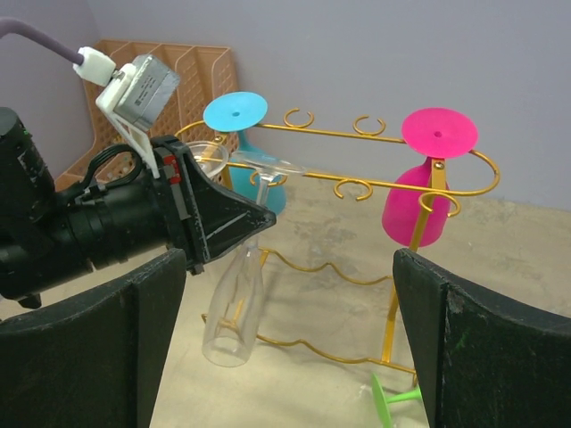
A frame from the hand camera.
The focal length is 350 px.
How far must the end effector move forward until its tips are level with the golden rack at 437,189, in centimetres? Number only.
12.8
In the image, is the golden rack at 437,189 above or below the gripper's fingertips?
above
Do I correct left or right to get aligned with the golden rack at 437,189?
right
